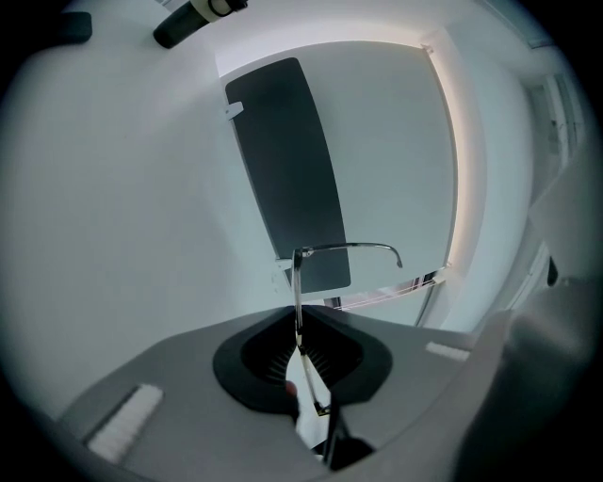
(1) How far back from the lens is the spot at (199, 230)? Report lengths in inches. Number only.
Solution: 8.5
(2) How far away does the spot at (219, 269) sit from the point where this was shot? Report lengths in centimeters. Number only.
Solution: 24.4
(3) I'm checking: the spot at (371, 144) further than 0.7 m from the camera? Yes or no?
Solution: No
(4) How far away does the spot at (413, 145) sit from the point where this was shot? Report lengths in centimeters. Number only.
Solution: 46.7
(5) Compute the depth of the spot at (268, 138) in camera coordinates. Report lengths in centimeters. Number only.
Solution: 35.3
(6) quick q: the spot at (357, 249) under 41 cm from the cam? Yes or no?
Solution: No
